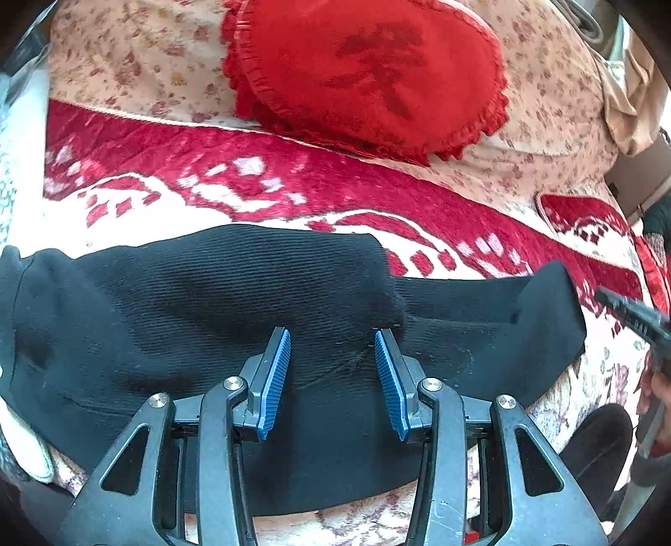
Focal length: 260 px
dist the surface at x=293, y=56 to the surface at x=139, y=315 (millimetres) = 288
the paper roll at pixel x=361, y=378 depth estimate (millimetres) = not in view
